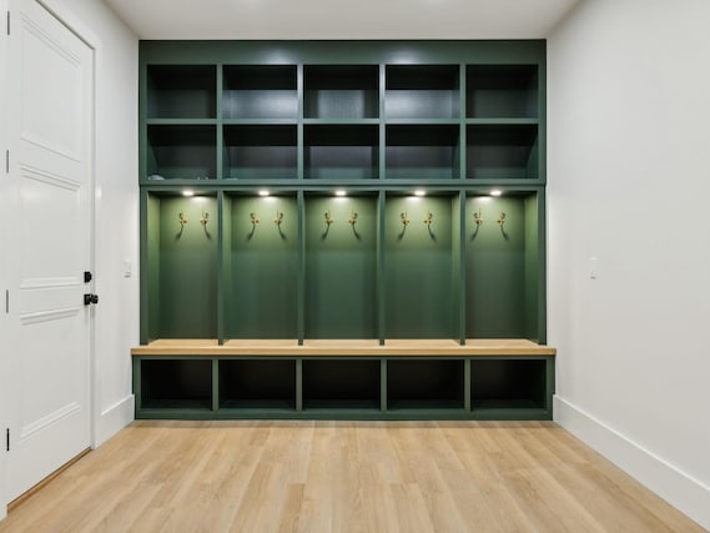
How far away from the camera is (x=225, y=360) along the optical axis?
369cm

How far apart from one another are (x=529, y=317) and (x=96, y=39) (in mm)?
3711

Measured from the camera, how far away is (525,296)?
3886 millimetres

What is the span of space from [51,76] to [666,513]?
382cm

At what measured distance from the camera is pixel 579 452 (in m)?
2.91

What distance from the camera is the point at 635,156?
2564 mm

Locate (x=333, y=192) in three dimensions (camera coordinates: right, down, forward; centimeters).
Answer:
(-18, -60, 375)

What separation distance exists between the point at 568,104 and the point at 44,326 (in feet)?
11.9

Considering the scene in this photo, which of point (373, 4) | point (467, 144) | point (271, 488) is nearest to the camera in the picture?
point (271, 488)

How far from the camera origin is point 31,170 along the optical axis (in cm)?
229

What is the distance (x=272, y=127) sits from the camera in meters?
3.63

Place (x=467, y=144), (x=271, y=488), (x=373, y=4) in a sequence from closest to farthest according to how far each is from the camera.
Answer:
(x=271, y=488) → (x=373, y=4) → (x=467, y=144)

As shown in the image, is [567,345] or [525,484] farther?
[567,345]

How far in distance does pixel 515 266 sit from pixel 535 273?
0.25 meters

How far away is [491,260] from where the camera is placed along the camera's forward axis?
12.9 feet

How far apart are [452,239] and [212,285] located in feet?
6.74

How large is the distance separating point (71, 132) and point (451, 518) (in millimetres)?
2913

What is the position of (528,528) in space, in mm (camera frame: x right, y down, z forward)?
(756, 1146, 2039)

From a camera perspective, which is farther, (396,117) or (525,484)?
(396,117)

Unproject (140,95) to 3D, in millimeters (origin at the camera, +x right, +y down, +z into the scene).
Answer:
(-1671, -1329, 3524)

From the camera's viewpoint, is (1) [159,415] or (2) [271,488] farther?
(1) [159,415]

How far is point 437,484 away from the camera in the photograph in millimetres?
2442

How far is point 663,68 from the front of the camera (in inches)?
92.8
